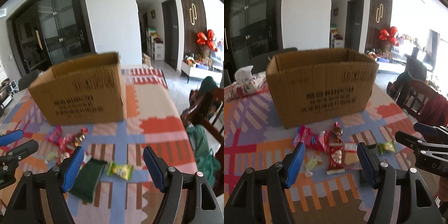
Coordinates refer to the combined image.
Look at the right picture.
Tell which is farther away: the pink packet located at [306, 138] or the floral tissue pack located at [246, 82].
The floral tissue pack.

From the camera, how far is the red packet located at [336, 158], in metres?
Approximately 0.185 m.

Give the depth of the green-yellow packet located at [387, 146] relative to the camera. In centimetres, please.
Approximately 21.3 cm.

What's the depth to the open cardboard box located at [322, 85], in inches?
Approximately 7.6 in.

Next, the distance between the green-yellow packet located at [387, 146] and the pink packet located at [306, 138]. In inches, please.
Approximately 7.1 in.

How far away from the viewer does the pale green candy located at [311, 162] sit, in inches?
Approximately 7.2 in.

